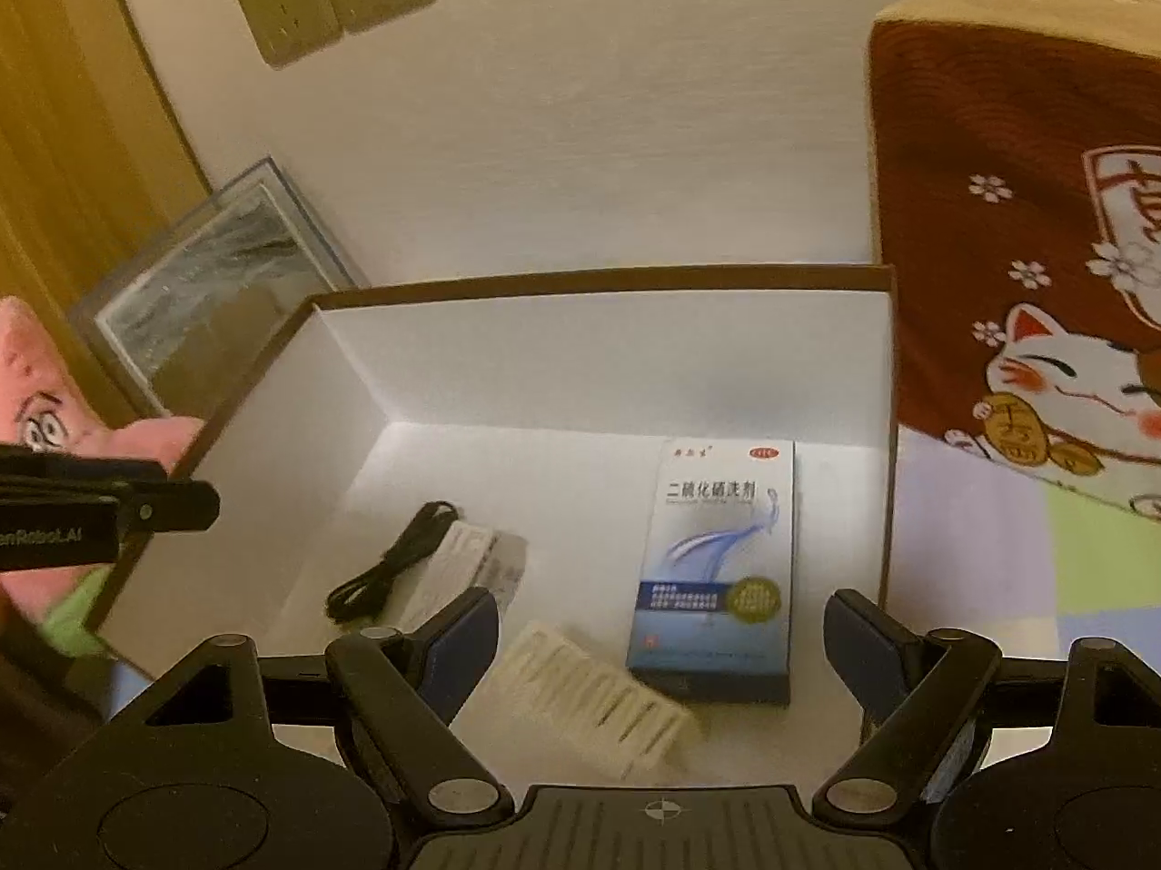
How wide does the box seen at column 710, row 618 measure, in mm?
roughly 62 mm
Give an estimate of the distance between the box seen at column 710, row 618 and the red cat-print bag seen at column 1135, row 172. Give it in mm.
roughly 236 mm
Is it the box seen at column 710, row 618 or the red cat-print bag seen at column 1135, row 172 that's farther from the camera?
the box
